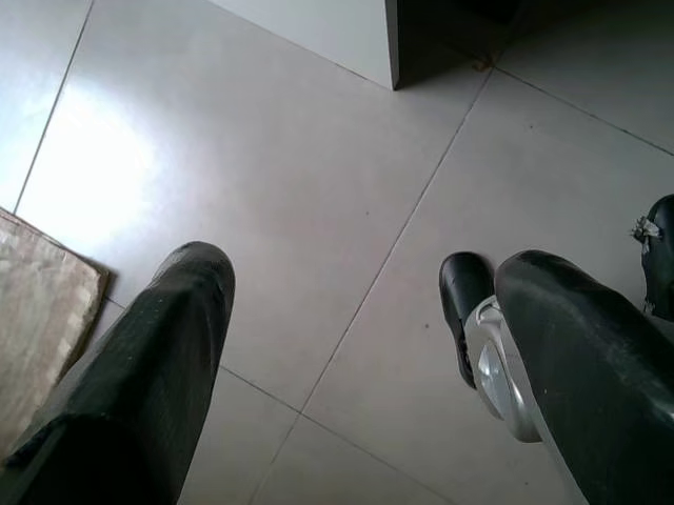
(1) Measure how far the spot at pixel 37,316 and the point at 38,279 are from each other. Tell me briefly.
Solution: Best guess: 2.5 inches.
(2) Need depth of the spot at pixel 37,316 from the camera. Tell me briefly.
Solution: 28.2 inches.
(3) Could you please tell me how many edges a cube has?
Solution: A cube has twelve edges.
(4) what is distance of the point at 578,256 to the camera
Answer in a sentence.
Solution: The depth is 23.4 inches.
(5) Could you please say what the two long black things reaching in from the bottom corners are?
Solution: Gripper fingers
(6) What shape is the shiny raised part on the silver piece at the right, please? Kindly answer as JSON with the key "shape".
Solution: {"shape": "oval"}
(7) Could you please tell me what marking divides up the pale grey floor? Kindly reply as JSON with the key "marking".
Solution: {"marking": "thin dark straight lines between tiles"}
